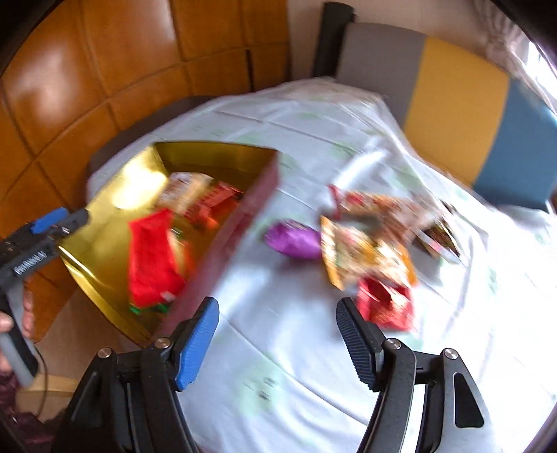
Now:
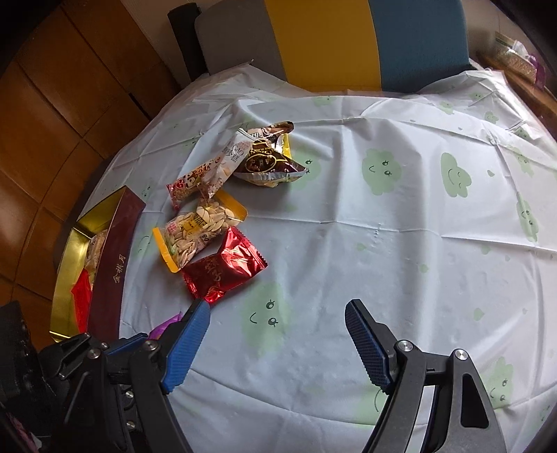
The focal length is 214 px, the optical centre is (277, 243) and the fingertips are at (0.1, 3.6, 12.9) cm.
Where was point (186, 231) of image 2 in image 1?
[360, 252]
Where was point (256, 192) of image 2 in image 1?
[418, 253]
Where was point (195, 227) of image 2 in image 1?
[369, 255]
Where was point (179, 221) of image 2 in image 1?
[358, 238]
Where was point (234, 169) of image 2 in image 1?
[423, 228]
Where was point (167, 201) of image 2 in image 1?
[317, 198]
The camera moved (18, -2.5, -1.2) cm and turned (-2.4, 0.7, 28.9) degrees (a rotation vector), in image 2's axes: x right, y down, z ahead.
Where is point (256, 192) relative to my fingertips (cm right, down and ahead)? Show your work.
Match in image 1: (418, 253)
Lens distortion: too large to triangulate
Estimated depth ≈ 23.8 cm
Right of the camera = (x − centre x) × depth ÷ focal length = (256 − 277) × 23.8 ÷ 214 = -2.3 cm
Down from the camera = (y − centre y) × depth ÷ focal length = (192 − 243) × 23.8 ÷ 214 = -5.7 cm
Offset = (right, down, depth) − fingertips = (-2.3, -5.7, 23.8) − (0.1, 3.6, 12.9) = (-2.4, -9.3, 10.9) cm
Between the fingers? no
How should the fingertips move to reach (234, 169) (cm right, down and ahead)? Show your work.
Match in image 1: (423, 228)
Lens distortion: too large to triangulate
Estimated depth ≈ 21.6 cm
Right of the camera ≈ -4.6 cm
Down from the camera ≈ -7.9 cm
Offset = (right, down, depth) − fingertips = (-4.6, -7.9, 21.6) − (0.1, 3.6, 12.9) = (-4.7, -11.5, 8.7) cm
Between the fingers? no
